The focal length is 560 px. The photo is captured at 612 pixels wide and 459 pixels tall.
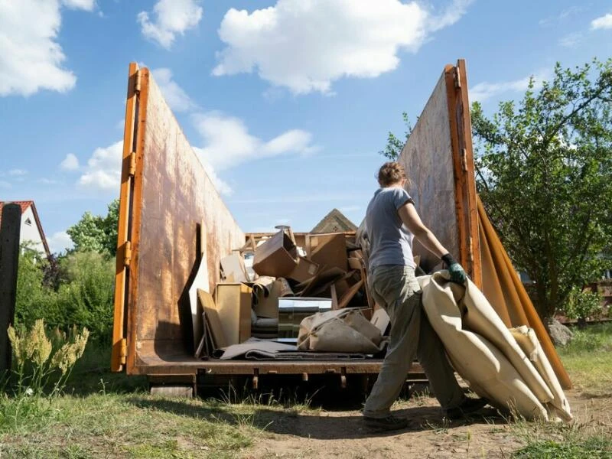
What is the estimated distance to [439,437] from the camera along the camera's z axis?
3189mm

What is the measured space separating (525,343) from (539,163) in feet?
22.5

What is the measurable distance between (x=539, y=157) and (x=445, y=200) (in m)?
5.46

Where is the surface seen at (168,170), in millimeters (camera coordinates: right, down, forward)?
(-1257, -536, 5086)

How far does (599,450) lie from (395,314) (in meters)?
1.41

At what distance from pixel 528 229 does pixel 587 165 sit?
143 cm

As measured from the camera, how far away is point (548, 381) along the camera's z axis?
3.47 m

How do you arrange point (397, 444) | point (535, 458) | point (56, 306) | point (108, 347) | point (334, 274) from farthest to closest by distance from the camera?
point (56, 306)
point (108, 347)
point (334, 274)
point (397, 444)
point (535, 458)

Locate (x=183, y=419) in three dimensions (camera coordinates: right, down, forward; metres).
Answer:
(-0.79, 1.22, 3.56)

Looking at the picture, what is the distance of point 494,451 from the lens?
277 centimetres

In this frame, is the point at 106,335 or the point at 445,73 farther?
the point at 106,335

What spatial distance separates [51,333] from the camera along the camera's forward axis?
29.5 feet

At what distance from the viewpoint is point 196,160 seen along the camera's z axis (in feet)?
21.0

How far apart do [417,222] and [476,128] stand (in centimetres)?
767

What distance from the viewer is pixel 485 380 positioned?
137 inches

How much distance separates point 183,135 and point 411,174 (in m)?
2.75

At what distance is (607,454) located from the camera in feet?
8.19

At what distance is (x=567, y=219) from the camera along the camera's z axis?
9.37 meters

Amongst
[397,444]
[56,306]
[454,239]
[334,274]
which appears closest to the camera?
[397,444]

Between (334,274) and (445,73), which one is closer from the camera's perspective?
(445,73)

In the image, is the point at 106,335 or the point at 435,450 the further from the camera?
the point at 106,335

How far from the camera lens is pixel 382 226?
3.82 meters

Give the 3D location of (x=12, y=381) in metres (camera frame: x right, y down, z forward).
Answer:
(-2.72, 1.41, 5.15)
